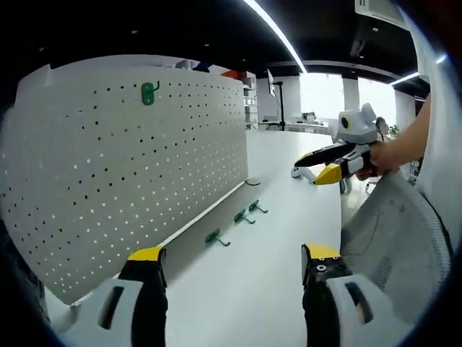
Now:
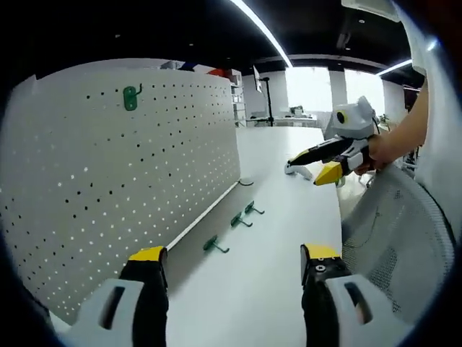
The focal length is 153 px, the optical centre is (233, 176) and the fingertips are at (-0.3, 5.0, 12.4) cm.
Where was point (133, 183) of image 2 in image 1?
[145, 172]
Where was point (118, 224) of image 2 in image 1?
[127, 209]
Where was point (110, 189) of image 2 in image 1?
[122, 175]
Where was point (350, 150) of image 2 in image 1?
[351, 154]
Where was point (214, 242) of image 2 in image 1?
[216, 236]
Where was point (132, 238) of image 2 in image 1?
[138, 224]
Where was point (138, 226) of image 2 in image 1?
[146, 213]
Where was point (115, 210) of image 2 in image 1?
[124, 195]
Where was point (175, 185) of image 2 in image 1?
[184, 178]
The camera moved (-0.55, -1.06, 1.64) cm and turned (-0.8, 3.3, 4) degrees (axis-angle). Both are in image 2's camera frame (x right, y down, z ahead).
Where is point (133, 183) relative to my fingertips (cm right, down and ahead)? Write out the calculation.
In image 1: (145, 172)
Lens distortion: too large to triangulate
Depth: about 22.2 cm
Right of the camera: about -17.0 cm
Down from the camera: about 1.1 cm
Offset = (right, down, depth) - fingertips = (-17.0, 1.1, 22.2) - (-0.3, 5.0, 12.4) = (-16.7, -3.9, 9.8) cm
Would the fingertips close on that exact spot? no
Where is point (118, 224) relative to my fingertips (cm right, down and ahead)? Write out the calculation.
In image 1: (127, 209)
Lens distortion: too large to triangulate
Depth: about 19.6 cm
Right of the camera: about -19.4 cm
Down from the camera: about 8.1 cm
Offset = (right, down, depth) - fingertips = (-19.4, 8.1, 19.6) - (-0.3, 5.0, 12.4) = (-19.1, 3.1, 7.2) cm
Would the fingertips close on that exact spot? no
